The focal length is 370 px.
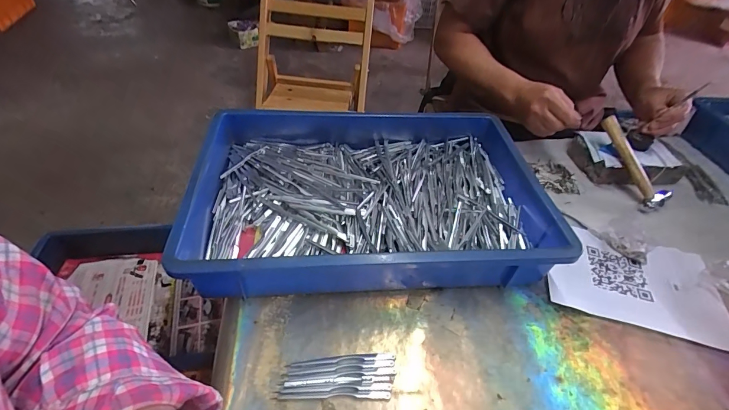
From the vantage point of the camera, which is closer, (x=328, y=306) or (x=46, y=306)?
(x=46, y=306)

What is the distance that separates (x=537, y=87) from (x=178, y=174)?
1.172 meters

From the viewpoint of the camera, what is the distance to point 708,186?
60.3 centimetres

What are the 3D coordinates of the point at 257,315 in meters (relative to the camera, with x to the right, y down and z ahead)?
(-0.116, 0.119, 0.399)

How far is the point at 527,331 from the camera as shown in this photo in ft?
1.330

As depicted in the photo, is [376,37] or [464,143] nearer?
[464,143]

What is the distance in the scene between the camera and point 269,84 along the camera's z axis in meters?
1.246

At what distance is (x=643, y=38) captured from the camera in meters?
0.742

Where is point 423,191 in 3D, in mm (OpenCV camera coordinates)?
(81, -19, 501)

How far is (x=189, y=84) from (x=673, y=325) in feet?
5.768

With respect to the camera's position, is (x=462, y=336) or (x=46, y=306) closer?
(x=46, y=306)

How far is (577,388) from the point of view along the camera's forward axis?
365 mm

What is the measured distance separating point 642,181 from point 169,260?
0.660 metres

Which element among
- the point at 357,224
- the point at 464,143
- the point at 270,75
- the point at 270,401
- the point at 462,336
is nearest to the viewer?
the point at 270,401

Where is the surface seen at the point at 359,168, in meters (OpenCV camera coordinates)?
(-0.008, -0.056, 0.553)

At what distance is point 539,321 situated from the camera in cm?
41.8

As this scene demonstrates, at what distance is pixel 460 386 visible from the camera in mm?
360

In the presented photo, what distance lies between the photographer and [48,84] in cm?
166.5

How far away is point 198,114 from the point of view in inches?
56.54

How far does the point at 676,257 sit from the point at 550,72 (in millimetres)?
402

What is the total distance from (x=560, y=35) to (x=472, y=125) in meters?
0.285

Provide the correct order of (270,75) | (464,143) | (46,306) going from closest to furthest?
(46,306)
(464,143)
(270,75)
